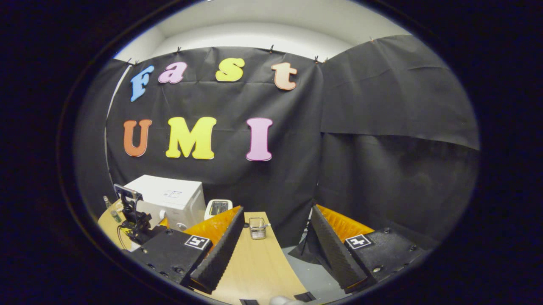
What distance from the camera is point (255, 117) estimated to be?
84.8 cm

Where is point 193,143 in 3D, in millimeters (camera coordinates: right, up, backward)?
(-532, 92, -777)

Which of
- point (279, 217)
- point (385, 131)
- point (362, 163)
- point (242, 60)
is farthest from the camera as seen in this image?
point (279, 217)

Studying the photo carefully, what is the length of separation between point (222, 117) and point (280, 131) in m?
0.39

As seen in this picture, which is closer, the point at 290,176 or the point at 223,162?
the point at 223,162

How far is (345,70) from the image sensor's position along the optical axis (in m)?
0.62

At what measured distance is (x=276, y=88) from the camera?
84.9cm

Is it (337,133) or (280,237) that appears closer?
(337,133)

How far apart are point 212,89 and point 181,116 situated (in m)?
0.29

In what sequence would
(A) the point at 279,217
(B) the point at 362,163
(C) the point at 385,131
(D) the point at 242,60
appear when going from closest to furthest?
1. (C) the point at 385,131
2. (B) the point at 362,163
3. (D) the point at 242,60
4. (A) the point at 279,217

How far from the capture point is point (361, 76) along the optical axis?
50.7cm

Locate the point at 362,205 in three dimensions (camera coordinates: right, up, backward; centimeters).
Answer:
(46.8, -29.7, -55.5)

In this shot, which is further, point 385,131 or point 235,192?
point 235,192

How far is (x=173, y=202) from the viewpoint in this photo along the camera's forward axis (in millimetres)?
401

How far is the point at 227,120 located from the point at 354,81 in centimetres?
84.8

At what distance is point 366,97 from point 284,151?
65.8 centimetres

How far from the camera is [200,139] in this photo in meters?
0.79

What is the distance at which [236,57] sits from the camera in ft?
2.40

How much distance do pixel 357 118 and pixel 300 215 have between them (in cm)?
94.4

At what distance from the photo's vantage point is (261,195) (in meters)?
0.92

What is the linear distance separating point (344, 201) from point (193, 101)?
1212 mm

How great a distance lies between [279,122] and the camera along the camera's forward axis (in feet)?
2.82

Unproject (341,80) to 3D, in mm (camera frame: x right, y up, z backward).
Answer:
(450, 571, -677)
